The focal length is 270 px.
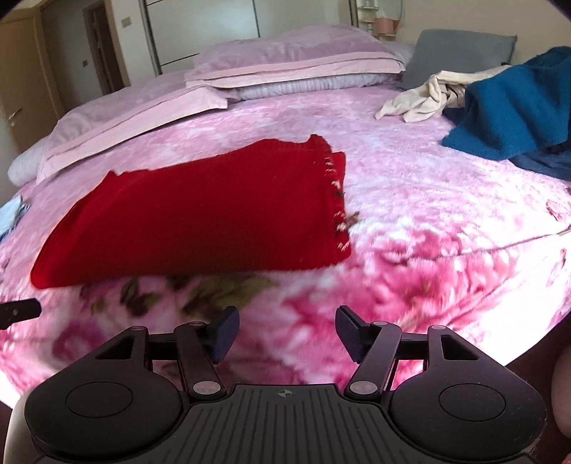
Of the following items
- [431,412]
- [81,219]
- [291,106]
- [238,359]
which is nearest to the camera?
[431,412]

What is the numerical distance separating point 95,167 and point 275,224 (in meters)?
0.677

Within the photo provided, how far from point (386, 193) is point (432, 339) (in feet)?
0.805

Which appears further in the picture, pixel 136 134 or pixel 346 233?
pixel 136 134

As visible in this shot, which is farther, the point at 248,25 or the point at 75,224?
the point at 248,25

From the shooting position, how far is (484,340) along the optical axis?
16.3 centimetres

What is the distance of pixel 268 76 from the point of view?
679mm

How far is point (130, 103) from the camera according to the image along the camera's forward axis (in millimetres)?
621

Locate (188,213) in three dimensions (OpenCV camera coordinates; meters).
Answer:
(-0.101, -0.036, 0.263)

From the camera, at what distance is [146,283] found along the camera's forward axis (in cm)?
22.9

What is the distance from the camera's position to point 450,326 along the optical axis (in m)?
0.178

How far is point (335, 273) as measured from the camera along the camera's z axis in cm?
21.3

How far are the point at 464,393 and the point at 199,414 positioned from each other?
6.4 centimetres

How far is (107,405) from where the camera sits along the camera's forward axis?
0.143ft

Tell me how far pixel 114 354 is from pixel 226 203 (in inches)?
8.37

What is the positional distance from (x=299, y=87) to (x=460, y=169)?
60.0 cm

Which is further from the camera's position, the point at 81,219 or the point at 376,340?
the point at 81,219

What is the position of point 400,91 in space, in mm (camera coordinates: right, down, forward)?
(362, -494, 671)

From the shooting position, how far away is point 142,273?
0.236 metres

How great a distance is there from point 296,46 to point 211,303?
823mm

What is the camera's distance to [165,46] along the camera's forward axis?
1361 millimetres

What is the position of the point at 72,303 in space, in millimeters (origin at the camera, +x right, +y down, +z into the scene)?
(-247, 64, 229)

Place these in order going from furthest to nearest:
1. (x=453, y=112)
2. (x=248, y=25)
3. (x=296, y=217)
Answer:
(x=248, y=25) > (x=453, y=112) > (x=296, y=217)
